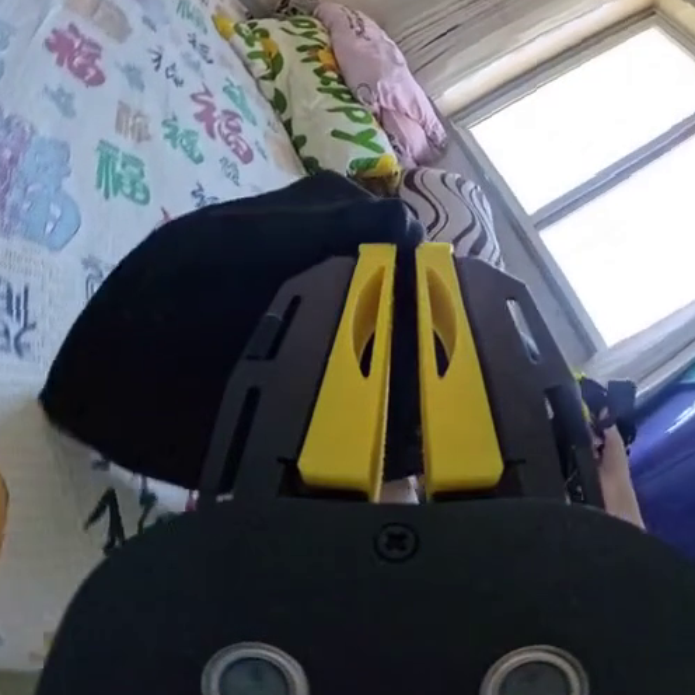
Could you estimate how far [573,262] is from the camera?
153.1 cm

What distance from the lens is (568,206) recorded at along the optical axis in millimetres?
1522

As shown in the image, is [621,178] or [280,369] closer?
[280,369]

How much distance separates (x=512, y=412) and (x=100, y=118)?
2.106 ft

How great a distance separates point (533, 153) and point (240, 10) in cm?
158.8

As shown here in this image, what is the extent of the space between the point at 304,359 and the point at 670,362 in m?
1.42

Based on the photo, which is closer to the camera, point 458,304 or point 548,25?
point 458,304

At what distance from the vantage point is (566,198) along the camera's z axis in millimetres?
1520

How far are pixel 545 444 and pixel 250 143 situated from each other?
1.04 metres

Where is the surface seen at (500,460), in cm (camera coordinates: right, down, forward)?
(2.6, 2.1, 6.7)

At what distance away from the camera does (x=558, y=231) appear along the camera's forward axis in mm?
1565

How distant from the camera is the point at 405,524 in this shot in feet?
0.19

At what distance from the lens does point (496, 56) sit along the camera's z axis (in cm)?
145.9

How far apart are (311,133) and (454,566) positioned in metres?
1.37

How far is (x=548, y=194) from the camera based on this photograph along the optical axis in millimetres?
1592

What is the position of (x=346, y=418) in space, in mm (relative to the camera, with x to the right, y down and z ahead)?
(0, 14, 78)

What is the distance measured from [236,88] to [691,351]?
1666 millimetres

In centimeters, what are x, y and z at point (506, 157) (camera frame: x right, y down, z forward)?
(79.1, -91.9, 169.5)

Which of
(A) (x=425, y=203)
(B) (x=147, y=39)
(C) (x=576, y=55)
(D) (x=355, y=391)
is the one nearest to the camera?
(D) (x=355, y=391)

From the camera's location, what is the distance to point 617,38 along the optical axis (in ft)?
4.52

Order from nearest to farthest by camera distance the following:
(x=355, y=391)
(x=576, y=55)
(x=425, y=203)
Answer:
1. (x=355, y=391)
2. (x=425, y=203)
3. (x=576, y=55)

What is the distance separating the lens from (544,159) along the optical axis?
63.13 inches

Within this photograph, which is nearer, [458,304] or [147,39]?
[458,304]
